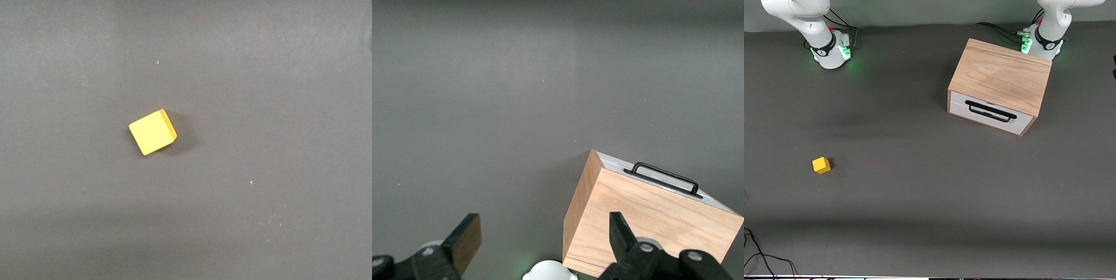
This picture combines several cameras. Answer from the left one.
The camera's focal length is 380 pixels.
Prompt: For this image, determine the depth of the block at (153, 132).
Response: 55 cm

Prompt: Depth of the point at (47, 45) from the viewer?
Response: 59 cm

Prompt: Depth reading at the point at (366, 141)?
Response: 57 cm

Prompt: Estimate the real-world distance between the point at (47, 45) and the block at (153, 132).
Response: 21 cm

